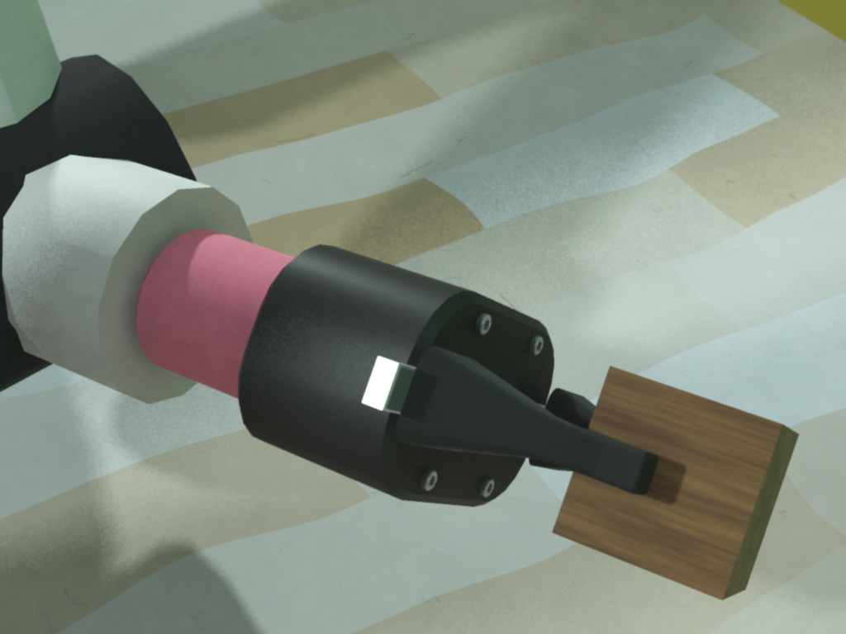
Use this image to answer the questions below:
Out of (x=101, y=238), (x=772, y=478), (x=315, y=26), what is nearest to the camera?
(x=772, y=478)

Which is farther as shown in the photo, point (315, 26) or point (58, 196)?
point (315, 26)

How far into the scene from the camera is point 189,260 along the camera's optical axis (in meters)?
0.346

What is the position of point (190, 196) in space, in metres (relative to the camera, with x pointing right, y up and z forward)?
(-0.064, 0.033, 0.359)

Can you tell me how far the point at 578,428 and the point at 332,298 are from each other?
6.4cm

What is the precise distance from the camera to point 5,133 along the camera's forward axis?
369mm

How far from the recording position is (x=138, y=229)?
34.5cm

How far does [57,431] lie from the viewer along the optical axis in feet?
1.527

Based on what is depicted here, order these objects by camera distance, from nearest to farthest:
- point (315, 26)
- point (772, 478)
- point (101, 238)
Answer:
point (772, 478) < point (101, 238) < point (315, 26)

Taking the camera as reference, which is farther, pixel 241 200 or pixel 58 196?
pixel 241 200

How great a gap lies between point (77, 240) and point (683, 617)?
21.7 cm

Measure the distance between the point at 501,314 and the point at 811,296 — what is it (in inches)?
10.06

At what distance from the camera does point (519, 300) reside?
0.524 m

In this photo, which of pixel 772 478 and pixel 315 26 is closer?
pixel 772 478

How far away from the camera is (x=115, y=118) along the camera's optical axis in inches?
15.10

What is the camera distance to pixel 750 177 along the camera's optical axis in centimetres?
59.2

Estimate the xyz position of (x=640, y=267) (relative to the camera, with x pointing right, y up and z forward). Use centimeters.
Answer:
(9.0, 2.0, 54.1)

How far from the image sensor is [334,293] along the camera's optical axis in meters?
0.300

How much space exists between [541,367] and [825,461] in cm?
16.5

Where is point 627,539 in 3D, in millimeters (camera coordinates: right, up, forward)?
(44, -48, 279)

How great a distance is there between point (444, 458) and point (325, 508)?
5.48 inches

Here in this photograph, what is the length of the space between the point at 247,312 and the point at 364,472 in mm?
60

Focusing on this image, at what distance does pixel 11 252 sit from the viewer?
1.169 ft
